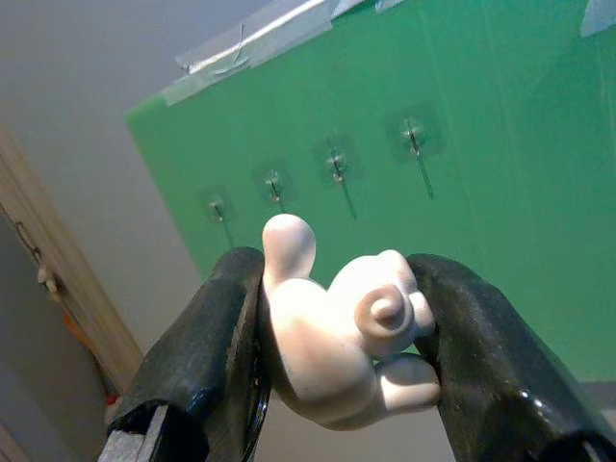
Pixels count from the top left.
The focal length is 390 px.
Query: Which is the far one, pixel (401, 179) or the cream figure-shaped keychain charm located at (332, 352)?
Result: Pixel (401, 179).
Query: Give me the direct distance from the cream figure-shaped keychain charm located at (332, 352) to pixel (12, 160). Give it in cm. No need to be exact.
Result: Roughly 89 cm.
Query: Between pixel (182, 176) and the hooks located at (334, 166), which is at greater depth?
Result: Pixel (182, 176).
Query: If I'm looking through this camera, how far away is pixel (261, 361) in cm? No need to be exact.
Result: Roughly 8 cm.
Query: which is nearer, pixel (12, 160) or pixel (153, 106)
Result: Pixel (153, 106).
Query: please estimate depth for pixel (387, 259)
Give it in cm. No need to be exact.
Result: Roughly 8 cm.
